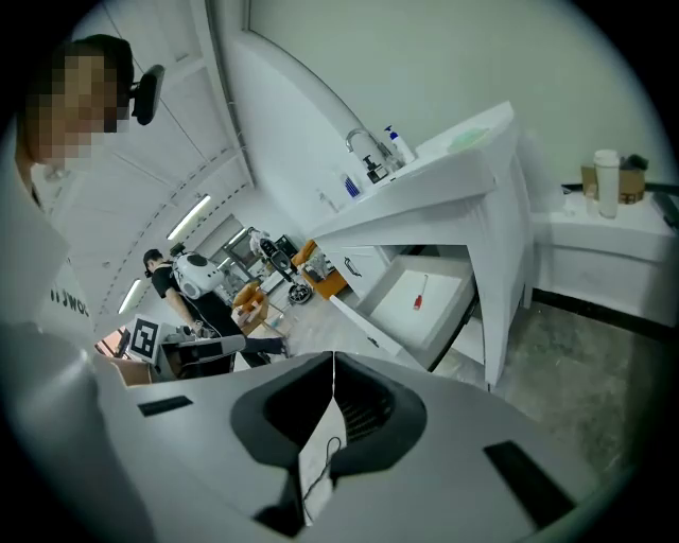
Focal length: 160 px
depth at the drawer located at (418,302): 0.38 m
camera range to the point at (263,244): 3.37 m
the point at (328,276) depth: 1.44 m
distance between the drawer located at (418,302) and the point at (328,276): 1.11 m
range to the point at (463,311): 0.26 m
viewer distance to the point at (215,162): 2.15 m
the point at (202,173) distance to camera: 2.10 m
